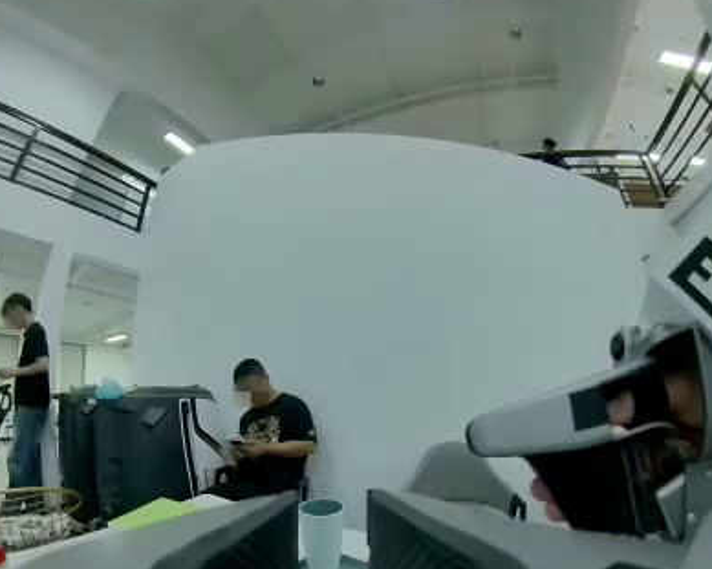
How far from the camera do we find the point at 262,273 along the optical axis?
1841 millimetres

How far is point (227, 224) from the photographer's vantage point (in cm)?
215.3

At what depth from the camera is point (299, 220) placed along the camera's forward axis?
1.878m

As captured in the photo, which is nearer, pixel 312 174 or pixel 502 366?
pixel 502 366

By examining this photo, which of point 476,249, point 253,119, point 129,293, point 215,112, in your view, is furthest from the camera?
point 253,119

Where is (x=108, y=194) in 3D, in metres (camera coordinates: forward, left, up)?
(2.521, 2.721, 1.194)

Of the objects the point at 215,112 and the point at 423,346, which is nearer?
the point at 423,346

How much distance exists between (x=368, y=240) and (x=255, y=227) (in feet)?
2.978

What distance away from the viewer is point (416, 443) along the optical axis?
1.176 metres

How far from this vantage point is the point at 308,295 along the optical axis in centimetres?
165.4

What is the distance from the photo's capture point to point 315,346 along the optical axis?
1527 millimetres

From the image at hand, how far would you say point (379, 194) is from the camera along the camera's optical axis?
171.8cm

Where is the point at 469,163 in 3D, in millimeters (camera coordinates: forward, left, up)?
(1595, -656, 722)

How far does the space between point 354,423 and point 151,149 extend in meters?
6.032

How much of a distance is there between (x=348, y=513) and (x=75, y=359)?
22.829ft

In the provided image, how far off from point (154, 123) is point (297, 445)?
5680mm

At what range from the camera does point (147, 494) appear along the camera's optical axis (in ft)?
2.785

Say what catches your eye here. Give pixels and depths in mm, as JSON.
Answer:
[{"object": "distant cup", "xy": [323, 535], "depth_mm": 309}]
